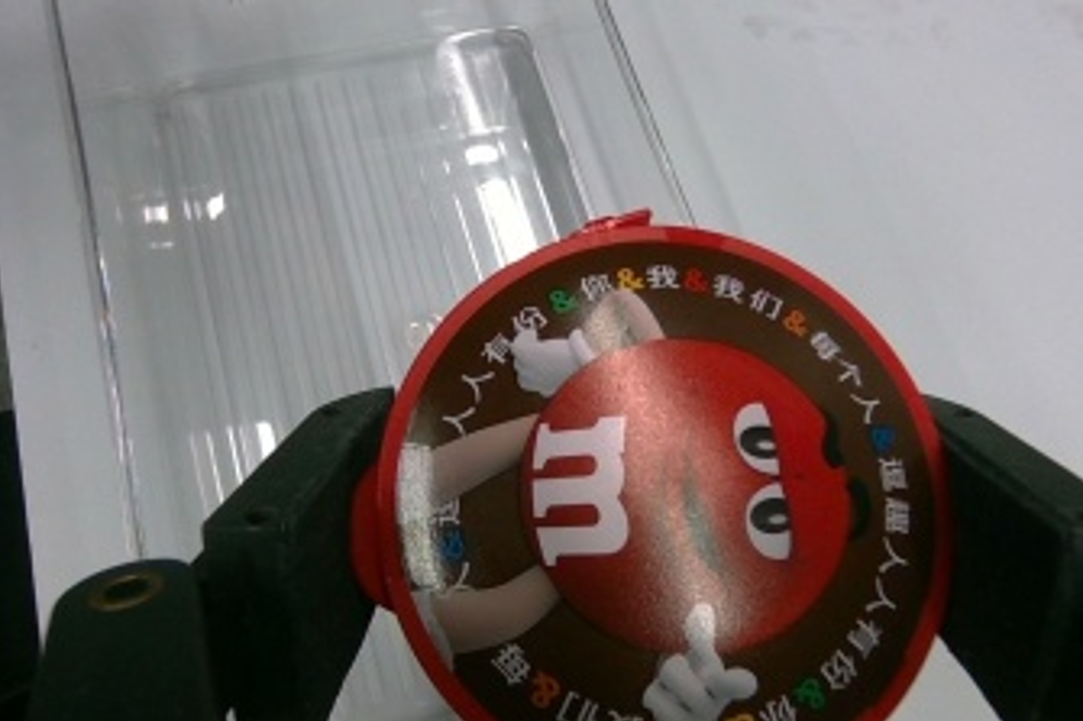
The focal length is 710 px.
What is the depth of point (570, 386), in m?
0.07
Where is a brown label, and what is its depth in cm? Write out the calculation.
Pixel: (654, 541)
Edge pixels: (399, 501), (939, 501)
Size in pixels = 939 - 399 = 540 px
Real size ≈ 5.5 cm
Distance = focal length · real size / size in pixels = 710 · 5.5 / 540 = 7.2 cm
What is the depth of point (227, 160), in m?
0.27
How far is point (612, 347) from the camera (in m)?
0.07
